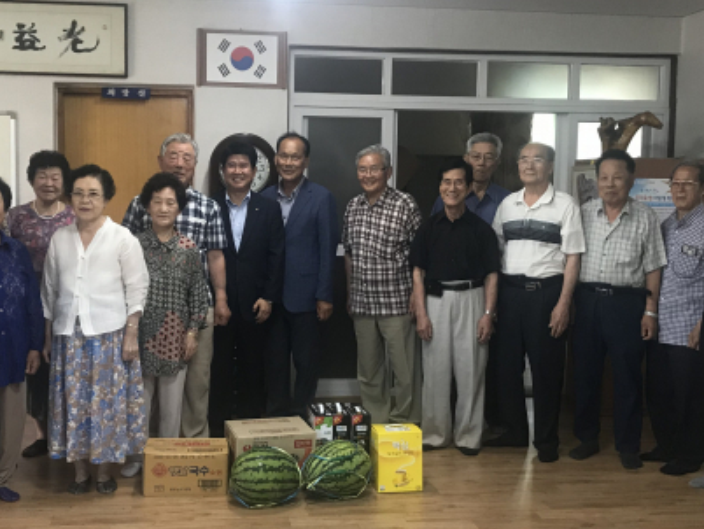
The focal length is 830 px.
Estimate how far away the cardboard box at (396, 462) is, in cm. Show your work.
Edges: (396, 423), (396, 492)
Physical span ~ 30.5 cm
Span in the image = 492 - 423 = 69 px
Depth = focal length * physical span / span in the image = 830 * 30.5 / 69 = 366.9 cm
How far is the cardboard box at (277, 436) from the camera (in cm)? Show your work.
Edges: (224, 435), (316, 435)
Physical span ~ 40.8 cm
Span in the image = 316 - 224 = 92 px
Depth = focal length * physical span / span in the image = 830 * 40.8 / 92 = 368.1 cm
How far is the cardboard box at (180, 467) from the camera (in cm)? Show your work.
Edges: (142, 466), (228, 466)
Physical span ~ 37.5 cm
Span in the image = 228 - 142 = 86 px
Depth = focal length * physical span / span in the image = 830 * 37.5 / 86 = 361.9 cm
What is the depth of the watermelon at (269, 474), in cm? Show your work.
Edges: (229, 477), (301, 477)
Physical span ~ 29.9 cm
Span in the image = 301 - 229 = 72 px
Depth = focal length * physical span / span in the image = 830 * 29.9 / 72 = 344.7 cm
